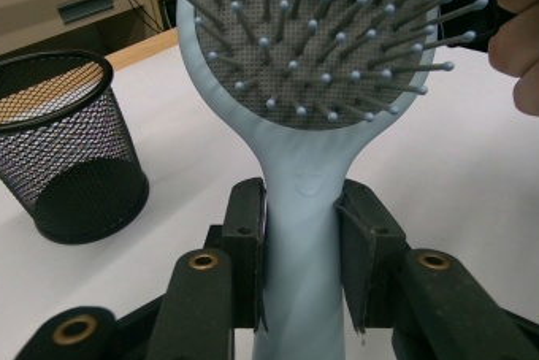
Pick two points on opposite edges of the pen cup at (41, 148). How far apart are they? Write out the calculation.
Real size: about 12.3 cm
Edges: (13, 59), (72, 244)
Size in pixels = sqrt((72 - 13)^2 + (244 - 59)^2) = 194 px
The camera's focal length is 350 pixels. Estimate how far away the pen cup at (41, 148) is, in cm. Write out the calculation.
Depth = focal length * real size / size in pixels = 350 * 12.3 / 194 = 22.2 cm
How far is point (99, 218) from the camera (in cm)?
22.9
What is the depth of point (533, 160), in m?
0.27
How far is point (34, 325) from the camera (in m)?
0.20
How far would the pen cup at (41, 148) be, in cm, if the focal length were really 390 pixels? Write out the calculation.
Depth = focal length * real size / size in pixels = 390 * 12.3 / 194 = 24.7 cm
